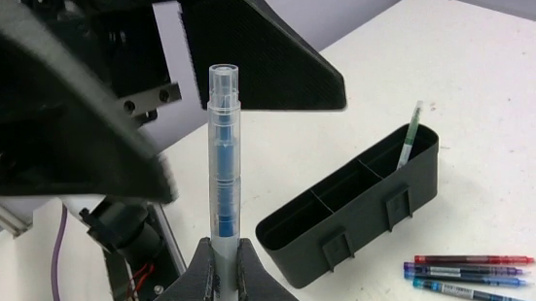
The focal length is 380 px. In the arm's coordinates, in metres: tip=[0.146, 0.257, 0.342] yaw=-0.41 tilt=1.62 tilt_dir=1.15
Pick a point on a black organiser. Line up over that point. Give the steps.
Black organiser: at (370, 224)
Going straight down, the gripper lands at: (228, 237)
Gap right in the picture ≈ 0.060 m
Gap up in the picture ≈ 0.198 m
Picture right, in the arm's axes = (cos(yaw), sin(yaw)) = (cos(-0.41), sin(-0.41)) = (0.917, -0.399)
Picture up, in the arm's axes = (-sin(yaw), cos(yaw)) = (0.399, 0.917)
Move = gap right × picture right + gap up × picture up = 0.060 × (0.917, -0.399) + 0.198 × (0.399, 0.917) = (0.134, 0.158) m
Goal = tip + move = (0.146, 0.257) + (0.134, 0.158) = (0.280, 0.415) m
Distance to move = √(0.134² + 0.158²) = 0.207 m
Already lined up (within 0.02 m)? 0.207 ≥ 0.02, so no
